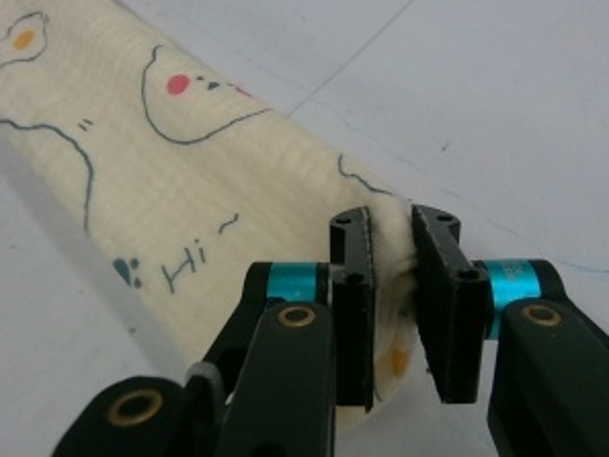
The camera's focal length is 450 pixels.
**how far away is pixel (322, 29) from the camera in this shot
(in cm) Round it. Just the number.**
18

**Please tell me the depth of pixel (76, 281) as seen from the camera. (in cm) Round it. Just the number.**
16

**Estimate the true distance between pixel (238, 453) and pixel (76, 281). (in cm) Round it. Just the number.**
14

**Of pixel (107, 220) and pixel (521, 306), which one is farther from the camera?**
pixel (107, 220)

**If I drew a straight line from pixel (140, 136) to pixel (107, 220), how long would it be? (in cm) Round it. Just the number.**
3

